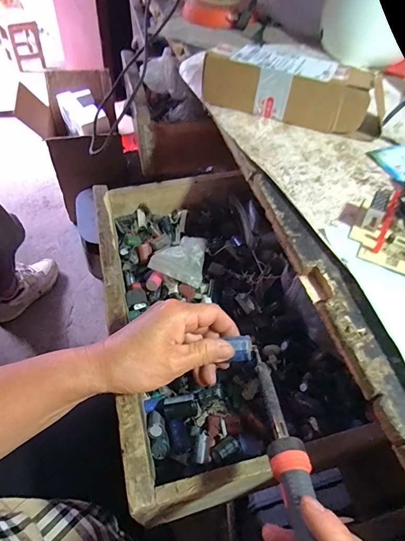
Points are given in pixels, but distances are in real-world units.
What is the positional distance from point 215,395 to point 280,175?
0.251 m

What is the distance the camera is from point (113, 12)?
4.142 feet

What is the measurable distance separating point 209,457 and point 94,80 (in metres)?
1.436

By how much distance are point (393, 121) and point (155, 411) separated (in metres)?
0.473

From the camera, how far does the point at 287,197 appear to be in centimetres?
37.8

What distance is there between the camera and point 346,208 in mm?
369

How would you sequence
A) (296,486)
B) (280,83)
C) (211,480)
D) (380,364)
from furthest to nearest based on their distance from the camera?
(280,83) > (211,480) > (380,364) > (296,486)

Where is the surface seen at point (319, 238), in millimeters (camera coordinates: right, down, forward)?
(111, -31, 341)

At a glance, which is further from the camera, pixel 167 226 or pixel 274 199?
pixel 167 226

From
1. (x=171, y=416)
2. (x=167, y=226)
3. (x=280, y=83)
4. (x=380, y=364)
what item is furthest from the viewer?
(x=167, y=226)

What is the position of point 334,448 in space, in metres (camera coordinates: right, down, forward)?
(0.114, 0.154, 0.310)

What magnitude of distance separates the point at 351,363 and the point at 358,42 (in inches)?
21.60

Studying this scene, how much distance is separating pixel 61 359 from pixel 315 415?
254 millimetres

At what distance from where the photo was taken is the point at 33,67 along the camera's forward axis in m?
2.345

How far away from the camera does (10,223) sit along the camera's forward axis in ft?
3.417

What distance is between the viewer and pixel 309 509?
0.200 meters

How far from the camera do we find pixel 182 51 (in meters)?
0.644

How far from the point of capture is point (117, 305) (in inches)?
15.08

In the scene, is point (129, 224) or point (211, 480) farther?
point (129, 224)

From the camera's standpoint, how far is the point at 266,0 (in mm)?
704

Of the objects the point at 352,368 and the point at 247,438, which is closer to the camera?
the point at 352,368

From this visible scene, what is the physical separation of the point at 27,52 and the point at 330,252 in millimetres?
2722

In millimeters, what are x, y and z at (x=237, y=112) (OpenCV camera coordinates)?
(47, -212, 484)
